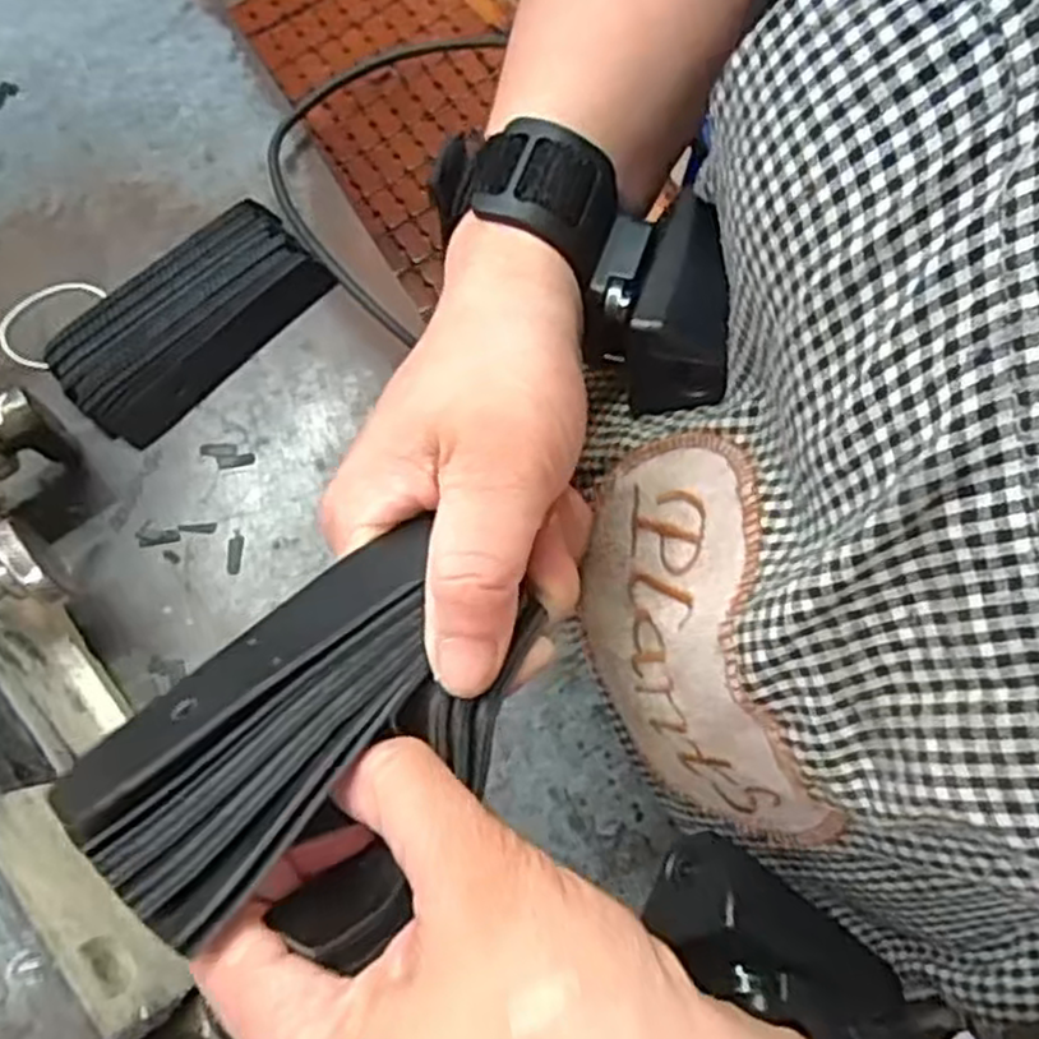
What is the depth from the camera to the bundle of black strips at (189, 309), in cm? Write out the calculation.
Opposite edges: (79, 411), (288, 231)
Real span parallel to the image plane ≈ 11.8 cm
Span in pixels = √((288 − 79)² + (411 − 231)²) = 276 px
Focal length ≈ 950 px
Distance = focal length × real span / span in pixels = 950 × 11.8 / 276 = 40.6 cm
